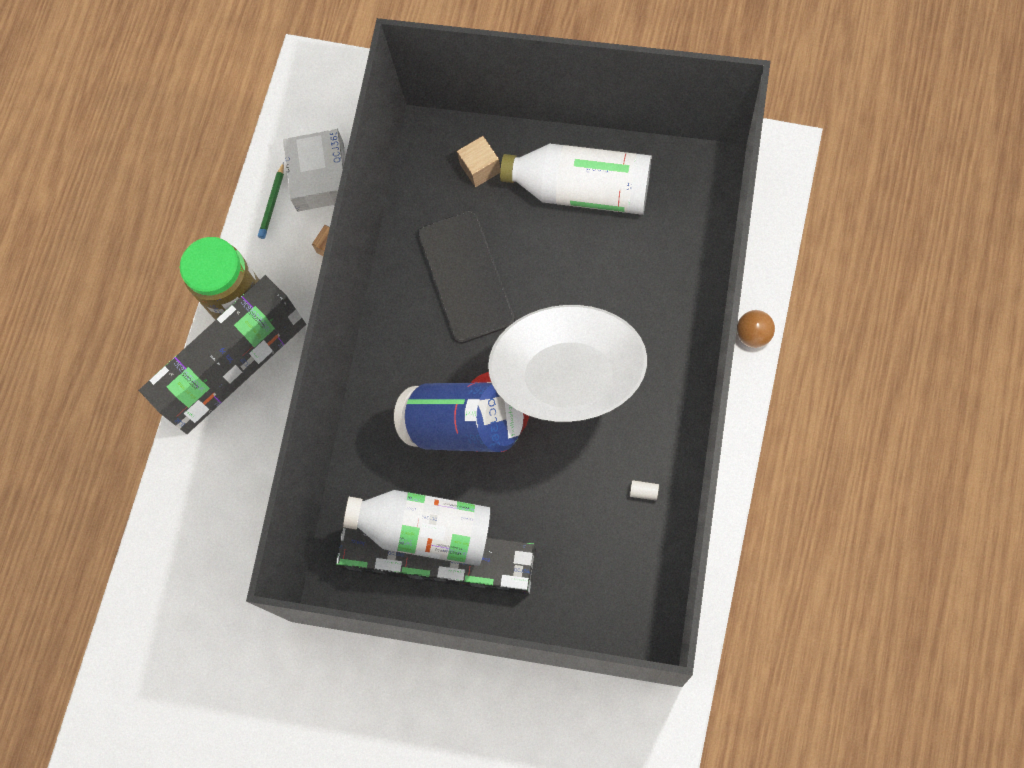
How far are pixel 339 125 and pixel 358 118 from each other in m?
0.199

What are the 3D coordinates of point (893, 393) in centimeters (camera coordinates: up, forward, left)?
(-1.5, 197.1, -58.9)

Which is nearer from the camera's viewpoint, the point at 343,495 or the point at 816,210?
the point at 343,495

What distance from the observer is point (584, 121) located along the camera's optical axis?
1430 mm

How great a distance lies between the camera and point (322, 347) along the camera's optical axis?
4.118 feet

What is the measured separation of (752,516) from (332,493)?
816 millimetres

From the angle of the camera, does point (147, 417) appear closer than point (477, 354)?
No

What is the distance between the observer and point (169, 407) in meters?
1.295

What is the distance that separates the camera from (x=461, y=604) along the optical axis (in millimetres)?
1295

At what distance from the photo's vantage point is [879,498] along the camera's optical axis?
1.927 m

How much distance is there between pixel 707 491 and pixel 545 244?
36.7cm

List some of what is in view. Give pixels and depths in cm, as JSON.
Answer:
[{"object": "pencil", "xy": [271, 203], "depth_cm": 143.4}, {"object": "box", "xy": [223, 355], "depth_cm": 130.2}]

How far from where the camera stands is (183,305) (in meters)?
2.103

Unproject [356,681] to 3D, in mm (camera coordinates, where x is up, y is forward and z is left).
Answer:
(-299, 1284, 156)

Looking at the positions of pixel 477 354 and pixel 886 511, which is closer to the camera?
pixel 477 354

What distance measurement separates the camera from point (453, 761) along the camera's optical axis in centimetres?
125.5

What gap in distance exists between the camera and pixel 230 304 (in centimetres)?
132.6

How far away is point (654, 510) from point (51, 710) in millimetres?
1106
